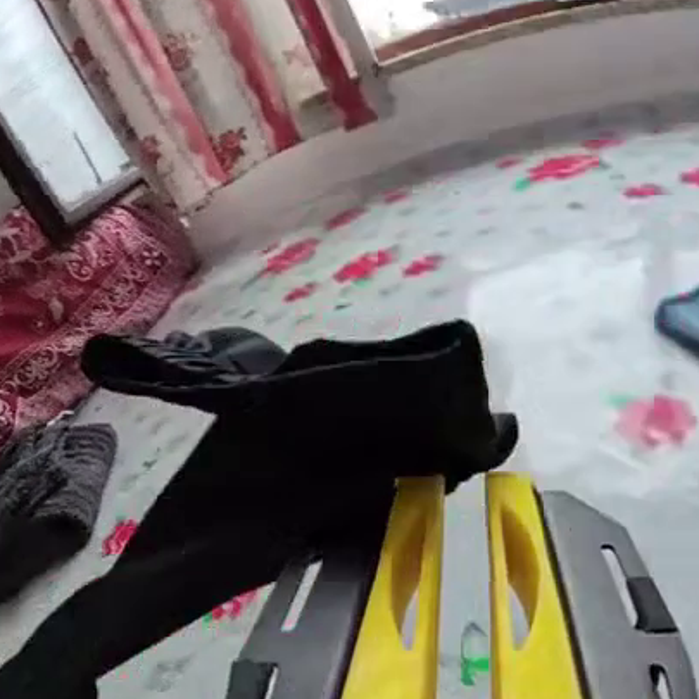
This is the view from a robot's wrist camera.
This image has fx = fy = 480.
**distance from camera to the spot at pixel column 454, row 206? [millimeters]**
1265

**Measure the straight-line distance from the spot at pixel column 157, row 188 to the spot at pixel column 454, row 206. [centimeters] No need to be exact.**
131

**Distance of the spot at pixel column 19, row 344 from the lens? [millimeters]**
1380

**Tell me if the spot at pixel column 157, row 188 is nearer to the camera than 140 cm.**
No

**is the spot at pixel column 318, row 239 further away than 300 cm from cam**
No

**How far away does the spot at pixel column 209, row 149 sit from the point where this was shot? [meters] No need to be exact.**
1.79

